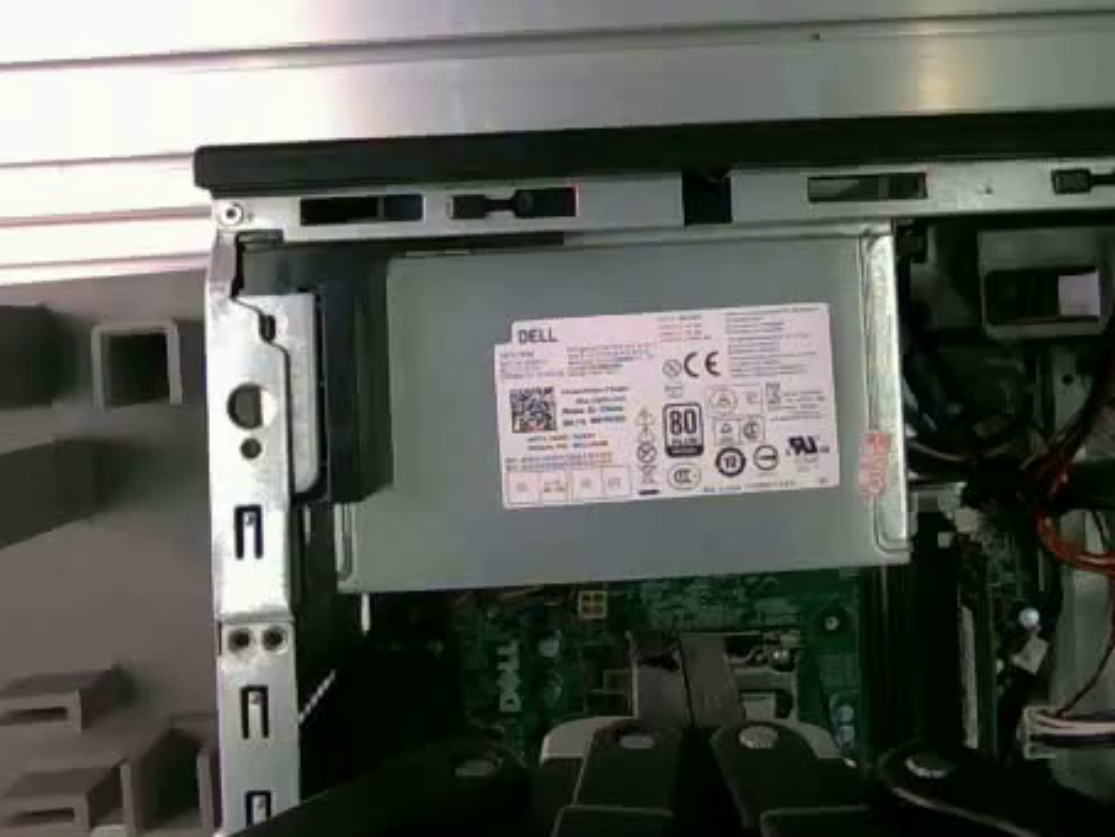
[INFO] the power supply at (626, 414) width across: 7.6 centimeters
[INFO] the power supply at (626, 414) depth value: 22.3 centimeters
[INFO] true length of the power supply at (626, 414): 11.6 centimeters
